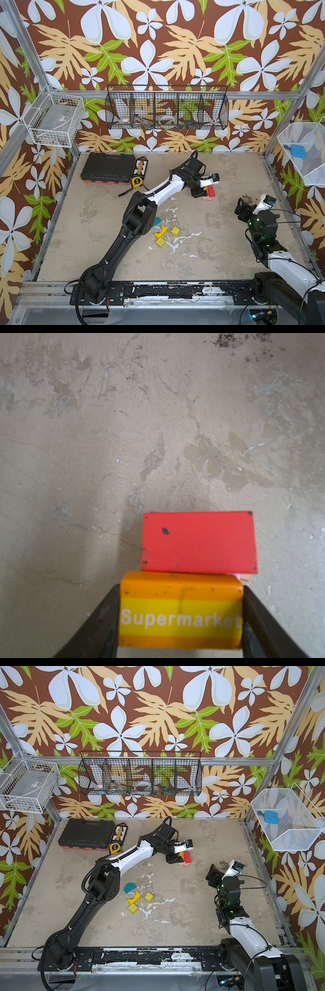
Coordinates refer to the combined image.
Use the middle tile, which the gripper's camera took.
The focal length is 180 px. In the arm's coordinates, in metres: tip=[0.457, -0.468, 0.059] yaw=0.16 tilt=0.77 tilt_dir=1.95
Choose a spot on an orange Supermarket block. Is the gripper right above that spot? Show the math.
Orange Supermarket block: pixel (181, 611)
Spot straight below the gripper: (179, 598)
Offset right in the picture ~ 0.002 m
Offset up in the picture ~ -0.003 m
Picture right, in the arm's axes = (cos(yaw), sin(yaw)) = (cos(0.16), sin(0.16)) = (0.987, 0.159)
Picture up, in the arm's axes = (-sin(yaw), cos(yaw)) = (-0.159, 0.987)
Move = offset right * picture right + offset up * picture up = 0.002 * (0.987, 0.159) + (-0.003) * (-0.159, 0.987) = (0.002, -0.003) m
Goal = tip + move = (0.457, -0.468) + (0.002, -0.003) = (0.459, -0.471) m
Distance to move = sqrt(0.002**2 + (-0.003)**2) = 0.004 m
Lined up (within 0.02 m)? 0.004 < 0.02, so yes
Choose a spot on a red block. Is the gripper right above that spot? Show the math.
Red block: pixel (198, 542)
Spot straight below the gripper: (179, 598)
Offset right in the picture ~ 0.011 m
Offset up in the picture ~ 0.026 m
Picture right, in the arm's axes = (cos(yaw), sin(yaw)) = (cos(0.16), sin(0.16)) = (0.987, 0.159)
Picture up, in the arm's axes = (-sin(yaw), cos(yaw)) = (-0.159, 0.987)
Move = offset right * picture right + offset up * picture up = 0.011 * (0.987, 0.159) + 0.026 * (-0.159, 0.987) = (0.007, 0.027) m
Goal = tip + move = (0.457, -0.468) + (0.007, 0.027) = (0.464, -0.441) m
Distance to move = sqrt(0.007**2 + 0.027**2) = 0.028 m
Lined up (within 0.02 m)? 0.028 >= 0.02, so no
